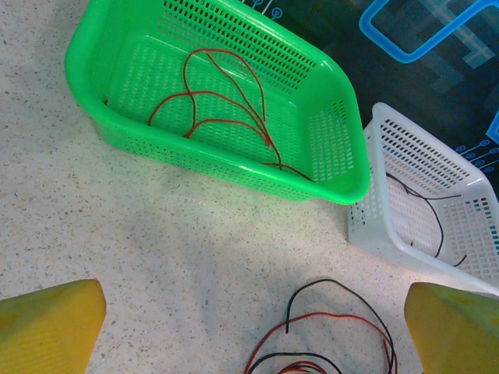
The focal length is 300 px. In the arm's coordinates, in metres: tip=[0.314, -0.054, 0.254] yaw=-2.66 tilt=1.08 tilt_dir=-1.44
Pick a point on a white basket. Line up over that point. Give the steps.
White basket: at (374, 226)
Where the gripper would land: (111, 332)
Error right in the image ~ 0.295 m
Error up in the image ~ 0.138 m
Image right, in the arm's axes = (cos(yaw), sin(yaw)) = (cos(-2.66), sin(-2.66)) = (-0.886, -0.463)
Image up, in the arm's axes = (-sin(yaw), cos(yaw)) = (0.463, -0.886)
Move = error right * image right + error up * image up = 0.295 * (-0.886, -0.463) + 0.138 * (0.463, -0.886) = (-0.197, -0.259) m
Goal = tip + move = (0.314, -0.054) + (-0.197, -0.259) = (0.117, -0.313) m
Distance to move = sqrt((-0.197)**2 + (-0.259)**2) = 0.325 m
Lined up to begin with (within 0.02 m)? 0.325 >= 0.02, so no
